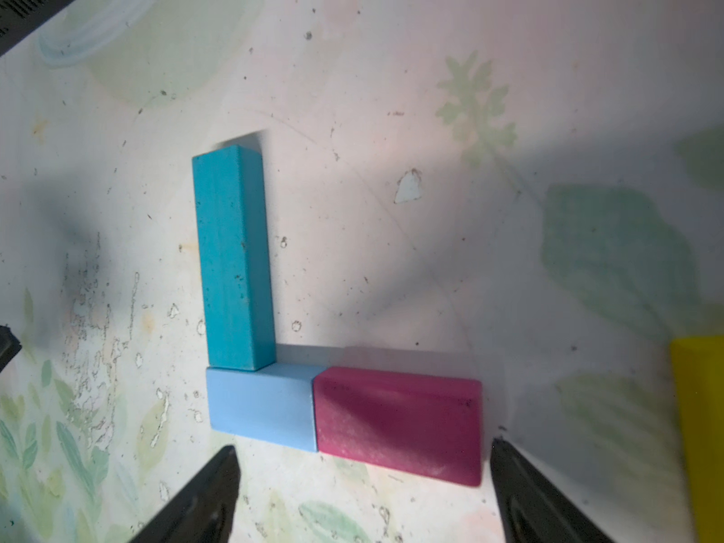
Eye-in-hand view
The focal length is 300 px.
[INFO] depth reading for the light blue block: 4.9 in.
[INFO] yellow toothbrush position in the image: No yellow toothbrush visible.
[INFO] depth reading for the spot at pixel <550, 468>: 3.9 in.
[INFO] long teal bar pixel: <233, 258>
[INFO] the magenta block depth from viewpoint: 4.1 in.
